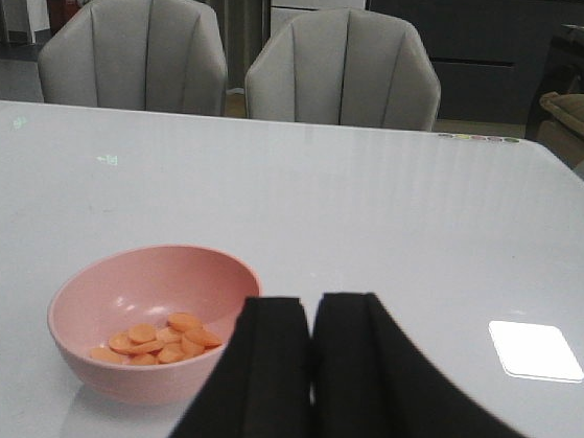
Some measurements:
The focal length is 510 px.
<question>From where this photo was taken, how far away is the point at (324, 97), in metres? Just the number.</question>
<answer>1.322</answer>
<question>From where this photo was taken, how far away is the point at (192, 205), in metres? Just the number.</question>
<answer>0.600</answer>
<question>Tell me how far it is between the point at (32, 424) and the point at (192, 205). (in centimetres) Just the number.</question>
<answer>31.2</answer>
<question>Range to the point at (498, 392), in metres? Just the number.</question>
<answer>0.367</answer>
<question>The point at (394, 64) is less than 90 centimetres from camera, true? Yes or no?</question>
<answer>no</answer>
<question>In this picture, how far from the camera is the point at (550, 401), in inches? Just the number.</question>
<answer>14.2</answer>
